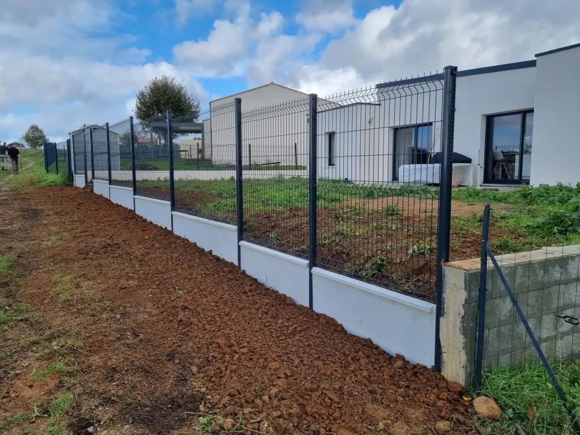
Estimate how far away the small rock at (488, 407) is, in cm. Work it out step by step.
Edges: (472, 401), (501, 414)
True size: about 22.1 cm
Apparent size = sqrt((501 - 472)^2 + (414 - 401)^2) = 32 px
Focal length: about 420 px
Depth = focal length * true size / apparent size = 420 * 22.1 / 32 = 290.1 cm
